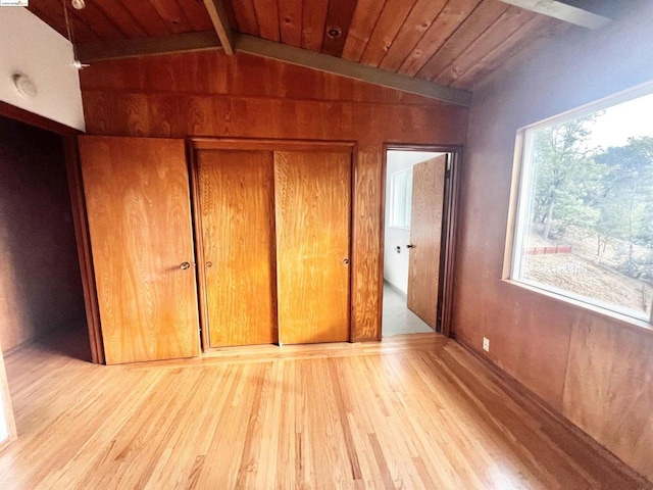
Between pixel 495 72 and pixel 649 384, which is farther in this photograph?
pixel 495 72

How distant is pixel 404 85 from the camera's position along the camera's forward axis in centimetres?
214

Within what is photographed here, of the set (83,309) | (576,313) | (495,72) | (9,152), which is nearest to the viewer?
(576,313)

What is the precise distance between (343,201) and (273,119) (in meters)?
0.89

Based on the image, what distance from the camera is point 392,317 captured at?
9.94 ft

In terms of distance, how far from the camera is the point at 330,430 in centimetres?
146

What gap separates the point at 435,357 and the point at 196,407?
6.19 feet

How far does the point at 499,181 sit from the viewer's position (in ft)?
6.40

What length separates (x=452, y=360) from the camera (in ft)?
7.06

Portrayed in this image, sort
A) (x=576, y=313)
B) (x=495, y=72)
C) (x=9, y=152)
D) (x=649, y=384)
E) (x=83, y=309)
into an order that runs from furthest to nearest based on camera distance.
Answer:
1. (x=83, y=309)
2. (x=9, y=152)
3. (x=495, y=72)
4. (x=576, y=313)
5. (x=649, y=384)

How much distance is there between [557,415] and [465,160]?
198 centimetres

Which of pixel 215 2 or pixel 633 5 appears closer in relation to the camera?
pixel 633 5

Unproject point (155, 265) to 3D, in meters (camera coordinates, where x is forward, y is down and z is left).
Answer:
(2.05, 0.17, 1.39)

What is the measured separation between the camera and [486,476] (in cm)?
122

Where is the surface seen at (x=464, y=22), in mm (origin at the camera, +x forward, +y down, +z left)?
(1472, -1298, -809)

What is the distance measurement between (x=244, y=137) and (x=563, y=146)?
2228mm

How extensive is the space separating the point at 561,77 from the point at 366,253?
1.71 metres

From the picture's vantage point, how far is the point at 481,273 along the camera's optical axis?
7.06 feet

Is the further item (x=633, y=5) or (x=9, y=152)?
(x=9, y=152)

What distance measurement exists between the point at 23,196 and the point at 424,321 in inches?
167

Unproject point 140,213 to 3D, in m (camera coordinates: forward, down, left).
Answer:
(1.96, -0.24, 1.45)

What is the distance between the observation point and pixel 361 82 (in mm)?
2131

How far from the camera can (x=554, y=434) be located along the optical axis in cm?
144
